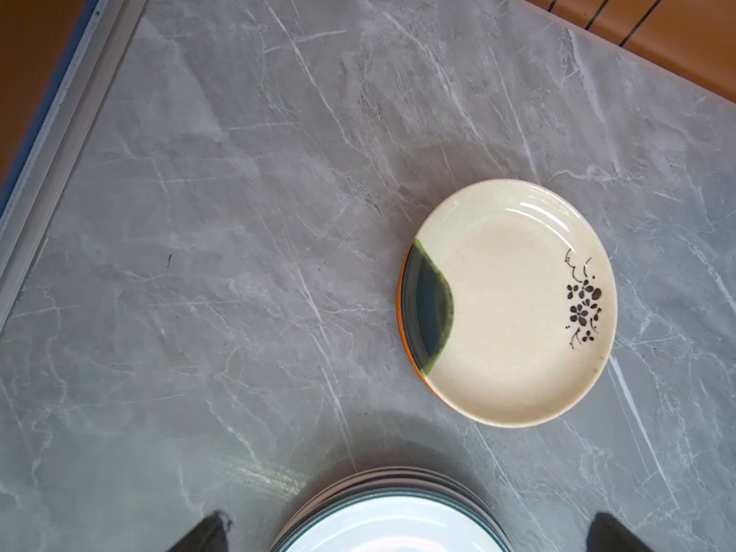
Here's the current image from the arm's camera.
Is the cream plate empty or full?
Empty
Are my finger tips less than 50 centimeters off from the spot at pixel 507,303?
yes
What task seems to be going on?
Stacking
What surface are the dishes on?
Grey marble-patterned surface
